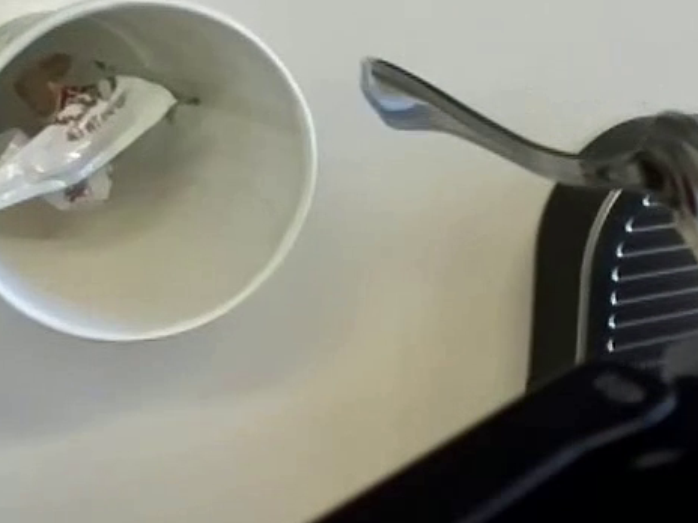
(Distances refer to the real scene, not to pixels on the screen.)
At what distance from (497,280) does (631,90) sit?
105 millimetres

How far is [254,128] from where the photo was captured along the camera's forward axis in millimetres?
324

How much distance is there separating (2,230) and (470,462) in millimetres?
242

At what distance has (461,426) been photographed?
0.494 meters

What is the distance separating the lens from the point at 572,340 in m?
0.462

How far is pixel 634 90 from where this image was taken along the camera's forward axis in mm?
481

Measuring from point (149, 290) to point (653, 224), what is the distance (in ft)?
0.743

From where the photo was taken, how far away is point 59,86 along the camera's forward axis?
309 millimetres

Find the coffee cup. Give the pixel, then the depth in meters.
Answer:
[220,221], 0.335 meters

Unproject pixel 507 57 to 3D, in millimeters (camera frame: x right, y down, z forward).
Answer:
(65, -84, 451)

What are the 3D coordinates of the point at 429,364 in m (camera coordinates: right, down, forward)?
(0.035, 0.044, 0.478)

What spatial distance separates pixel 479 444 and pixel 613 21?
0.390 m

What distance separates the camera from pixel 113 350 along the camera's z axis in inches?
16.60

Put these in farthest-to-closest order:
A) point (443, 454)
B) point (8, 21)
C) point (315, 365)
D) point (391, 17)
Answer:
1. point (315, 365)
2. point (391, 17)
3. point (8, 21)
4. point (443, 454)

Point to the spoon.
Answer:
[528,148]

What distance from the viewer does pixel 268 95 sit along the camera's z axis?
0.308 meters

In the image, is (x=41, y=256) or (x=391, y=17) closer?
(x=41, y=256)

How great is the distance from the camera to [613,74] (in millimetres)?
474

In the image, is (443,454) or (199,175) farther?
(199,175)
